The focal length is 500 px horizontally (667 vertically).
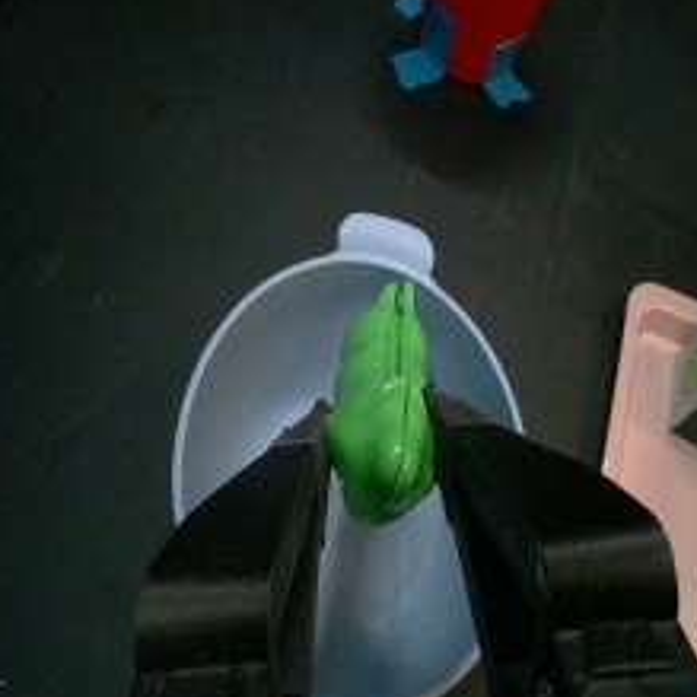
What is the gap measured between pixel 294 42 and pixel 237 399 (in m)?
0.21

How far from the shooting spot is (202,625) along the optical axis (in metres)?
0.07

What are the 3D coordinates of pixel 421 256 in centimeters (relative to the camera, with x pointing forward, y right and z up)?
(19.7, 2.9, 2.8)

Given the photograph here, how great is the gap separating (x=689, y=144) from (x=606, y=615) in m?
0.34

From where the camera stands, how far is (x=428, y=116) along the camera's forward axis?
306 mm

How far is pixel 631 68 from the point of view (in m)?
0.34

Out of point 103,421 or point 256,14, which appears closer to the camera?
point 103,421

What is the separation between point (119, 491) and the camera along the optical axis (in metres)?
0.21

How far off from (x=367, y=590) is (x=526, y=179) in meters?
0.20

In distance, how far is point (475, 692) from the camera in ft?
0.64

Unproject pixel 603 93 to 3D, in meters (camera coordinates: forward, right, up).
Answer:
(0.329, 0.173, 0.130)

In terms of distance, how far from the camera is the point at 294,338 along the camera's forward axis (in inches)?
7.83

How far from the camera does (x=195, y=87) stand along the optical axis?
11.77 inches

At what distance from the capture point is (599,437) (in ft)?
0.78

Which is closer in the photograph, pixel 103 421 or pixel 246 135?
pixel 103 421

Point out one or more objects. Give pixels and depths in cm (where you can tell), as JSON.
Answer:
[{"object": "peas", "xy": [386, 402]}, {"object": "bowl", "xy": [265, 408], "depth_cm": 20.4}]

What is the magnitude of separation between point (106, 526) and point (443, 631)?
0.14m
